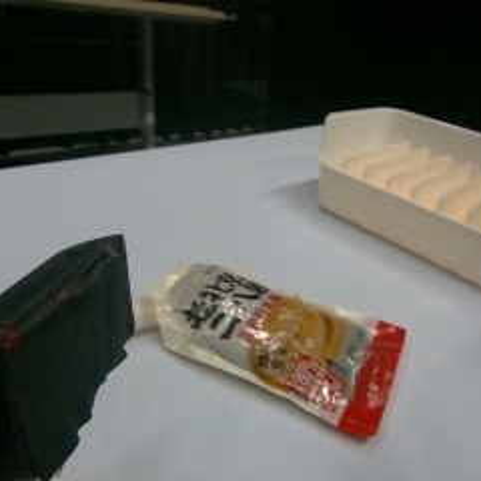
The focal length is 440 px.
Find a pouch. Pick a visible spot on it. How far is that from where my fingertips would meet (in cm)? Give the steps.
Where the fingertips would meet: pixel (331, 269), depth ~ 11.4 cm
Pouch: pixel (275, 337), depth ~ 24.8 cm
Ahead = object depth - fingertip depth = 24.8 - 11.4 = 13.4 cm
Right of the fingertips ~ -2.1 cm
Down from the fingertips ~ 4.8 cm
Total distance = sqrt(ahead**2 + right**2 + down**2) = sqrt(13.4**2 + (-2.1)**2 + 4.8**2) = 14.4 cm
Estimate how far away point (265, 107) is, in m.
1.788
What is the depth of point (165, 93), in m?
2.528
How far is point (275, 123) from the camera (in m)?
1.752
